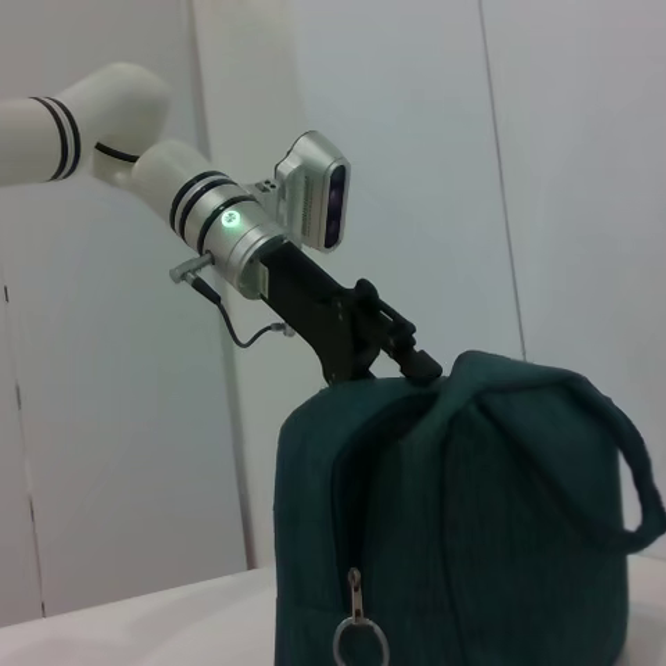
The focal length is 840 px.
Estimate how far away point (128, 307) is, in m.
1.480
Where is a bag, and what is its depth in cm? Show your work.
Location: (464, 493)
Edge pixels: (275, 509), (663, 509)
Size in pixels = 663 - 275 = 388 px
True size: about 22.2 cm
Depth = focal length * true size / size in pixels = 840 * 22.2 / 388 = 48.1 cm
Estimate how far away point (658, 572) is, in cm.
69.4
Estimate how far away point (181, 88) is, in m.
1.529
